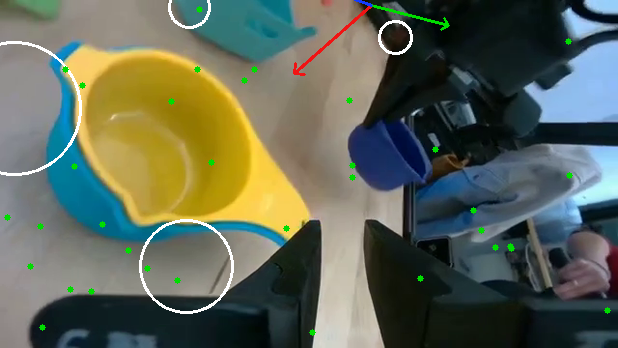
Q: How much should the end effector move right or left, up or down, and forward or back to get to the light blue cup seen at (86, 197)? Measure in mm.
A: 99 to the left, 6 up, 15 forward
